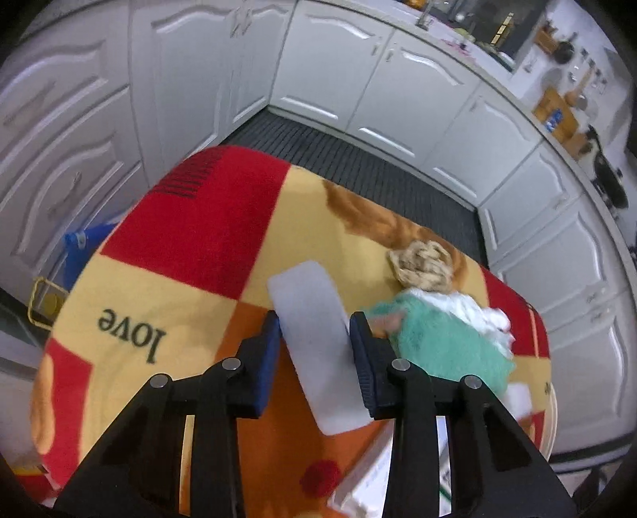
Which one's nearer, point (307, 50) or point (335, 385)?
point (335, 385)

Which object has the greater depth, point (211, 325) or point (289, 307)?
point (211, 325)

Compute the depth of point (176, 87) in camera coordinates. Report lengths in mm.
444

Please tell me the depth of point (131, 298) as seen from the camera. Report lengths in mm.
138

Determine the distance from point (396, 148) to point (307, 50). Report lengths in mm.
690

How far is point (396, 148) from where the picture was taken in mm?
1171

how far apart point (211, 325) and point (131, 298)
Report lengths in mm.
65

